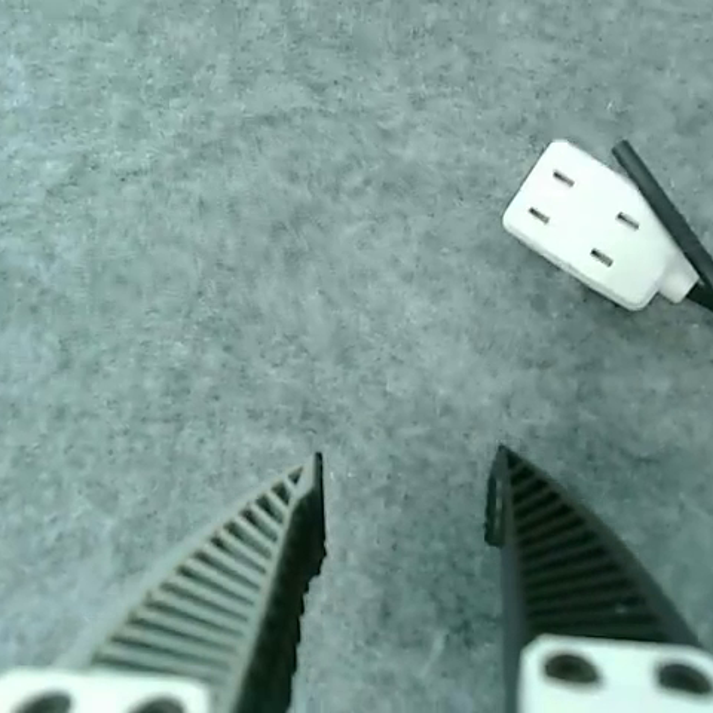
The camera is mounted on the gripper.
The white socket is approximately 29 millimeters in width.
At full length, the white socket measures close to 57 millimeters.
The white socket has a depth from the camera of 192 millimeters.
